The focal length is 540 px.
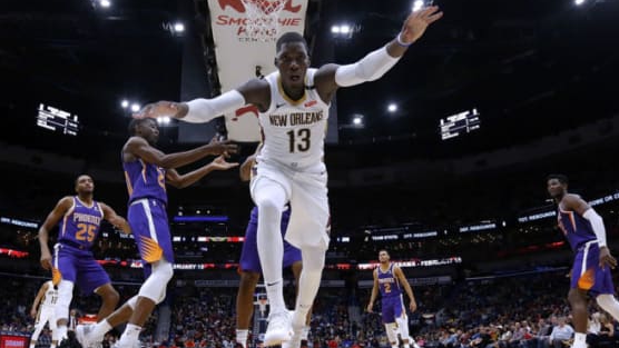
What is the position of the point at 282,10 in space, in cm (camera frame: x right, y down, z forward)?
(-44, -263, 868)

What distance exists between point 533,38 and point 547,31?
17.2 inches

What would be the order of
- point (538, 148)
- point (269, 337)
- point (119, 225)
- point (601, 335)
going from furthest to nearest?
point (538, 148), point (601, 335), point (119, 225), point (269, 337)

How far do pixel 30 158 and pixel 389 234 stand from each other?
66.5 ft

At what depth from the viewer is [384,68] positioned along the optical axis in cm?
342

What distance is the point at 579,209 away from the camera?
21.6 feet

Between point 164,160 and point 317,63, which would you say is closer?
point 164,160

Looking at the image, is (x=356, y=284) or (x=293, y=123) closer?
(x=293, y=123)

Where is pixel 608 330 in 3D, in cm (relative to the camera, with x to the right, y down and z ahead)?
(606, 319, 1153)

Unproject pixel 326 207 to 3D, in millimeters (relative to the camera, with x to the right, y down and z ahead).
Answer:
(118, 232, 3809)

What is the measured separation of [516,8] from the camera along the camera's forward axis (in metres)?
17.4

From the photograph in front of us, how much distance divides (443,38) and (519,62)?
4.81 meters

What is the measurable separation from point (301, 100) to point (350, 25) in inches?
529

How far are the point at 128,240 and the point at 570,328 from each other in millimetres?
25632

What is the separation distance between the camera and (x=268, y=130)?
373 centimetres

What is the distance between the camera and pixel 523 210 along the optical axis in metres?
29.4

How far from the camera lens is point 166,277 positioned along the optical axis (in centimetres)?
445

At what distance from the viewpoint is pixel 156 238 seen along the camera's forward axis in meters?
4.41

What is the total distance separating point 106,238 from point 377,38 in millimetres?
21560

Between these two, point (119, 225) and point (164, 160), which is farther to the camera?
point (119, 225)

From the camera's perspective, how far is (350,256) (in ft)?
109

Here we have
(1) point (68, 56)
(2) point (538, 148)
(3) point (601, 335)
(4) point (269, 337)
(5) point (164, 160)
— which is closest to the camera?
(4) point (269, 337)

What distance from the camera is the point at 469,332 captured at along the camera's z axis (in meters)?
19.4
